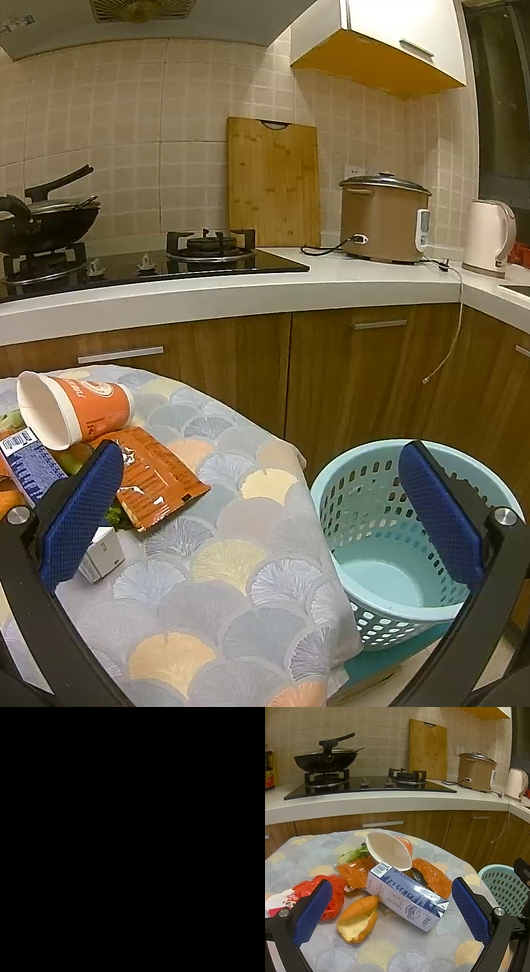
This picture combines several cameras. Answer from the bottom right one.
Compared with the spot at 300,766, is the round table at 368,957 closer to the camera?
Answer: yes
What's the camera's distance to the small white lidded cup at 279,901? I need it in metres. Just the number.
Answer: 0.182
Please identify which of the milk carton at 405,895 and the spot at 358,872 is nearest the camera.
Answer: milk carton at 405,895
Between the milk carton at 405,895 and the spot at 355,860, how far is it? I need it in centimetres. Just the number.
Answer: 14.6
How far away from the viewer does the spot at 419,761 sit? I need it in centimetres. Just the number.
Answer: 95.7
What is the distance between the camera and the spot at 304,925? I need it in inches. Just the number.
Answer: 2.5
